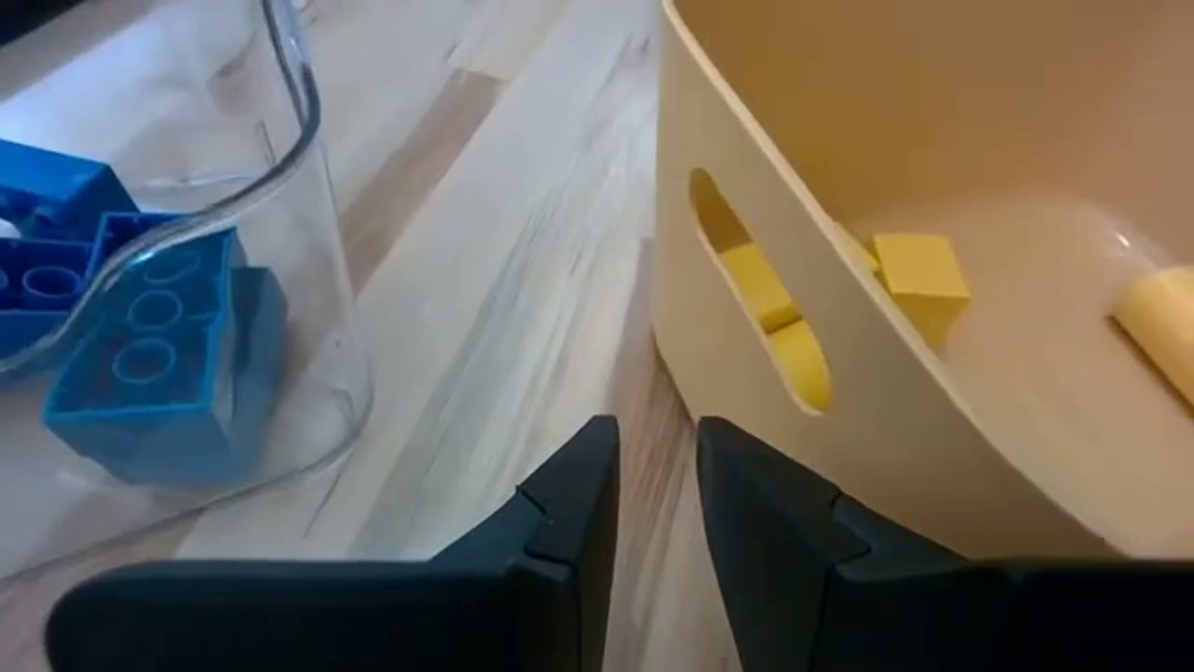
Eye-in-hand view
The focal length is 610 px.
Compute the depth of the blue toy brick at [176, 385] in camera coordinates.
14.9 cm from the camera.

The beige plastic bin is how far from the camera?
Close to 22.9 cm.

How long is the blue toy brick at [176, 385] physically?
Around 6.3 cm, longest side.

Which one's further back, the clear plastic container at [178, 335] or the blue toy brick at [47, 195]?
The blue toy brick, it's more distant.

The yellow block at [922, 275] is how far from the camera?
19.4 cm from the camera.

